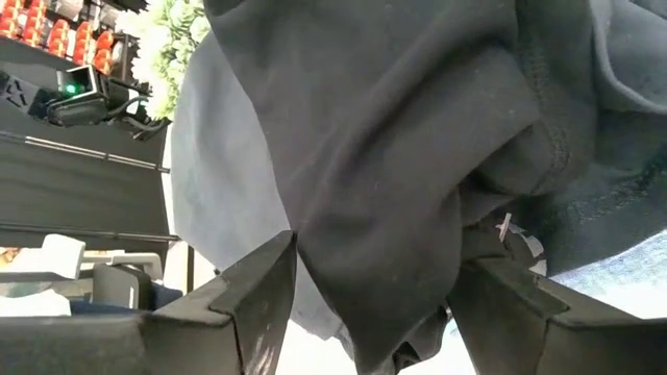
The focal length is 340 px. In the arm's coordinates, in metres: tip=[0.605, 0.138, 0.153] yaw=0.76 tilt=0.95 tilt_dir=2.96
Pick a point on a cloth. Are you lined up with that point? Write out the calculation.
Cloth: pixel (364, 272)
Where the gripper would land if lowered straight down: (368, 246)
Offset right in the picture ~ 0.007 m
Offset up in the picture ~ -0.010 m
Picture right, in the arm's axes = (cos(yaw), sin(yaw)) = (cos(0.76), sin(0.76)) = (0.725, 0.689)
Picture up, in the arm's axes = (-sin(yaw), cos(yaw)) = (-0.689, 0.725)
Move = offset right * picture right + offset up * picture up = 0.007 * (0.725, 0.689) + (-0.010) * (-0.689, 0.725) = (0.012, -0.002) m
Goal = tip + move = (0.605, 0.138) + (0.012, -0.002) = (0.617, 0.136) m
Distance to move = sqrt(0.012**2 + (-0.002)**2) = 0.012 m
Lined up (within 0.02 m)? 0.012 < 0.02, so yes
